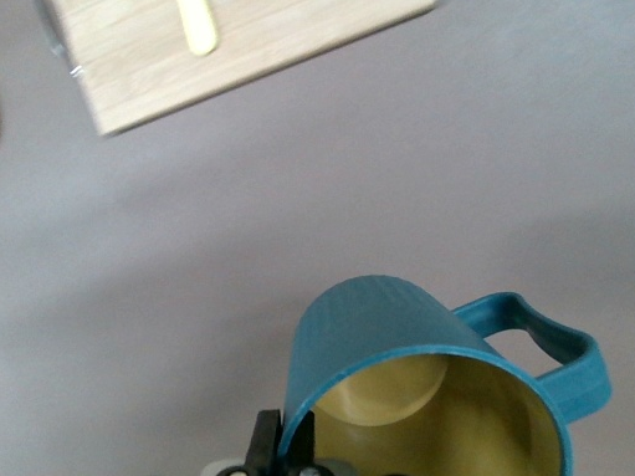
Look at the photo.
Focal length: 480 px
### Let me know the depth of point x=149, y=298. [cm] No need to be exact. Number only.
51

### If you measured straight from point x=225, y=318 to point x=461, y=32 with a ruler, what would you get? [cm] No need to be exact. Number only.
35

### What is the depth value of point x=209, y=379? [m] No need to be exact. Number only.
0.51

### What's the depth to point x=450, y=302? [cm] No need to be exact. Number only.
46

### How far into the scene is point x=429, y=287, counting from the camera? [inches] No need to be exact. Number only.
18

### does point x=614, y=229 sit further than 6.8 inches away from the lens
yes

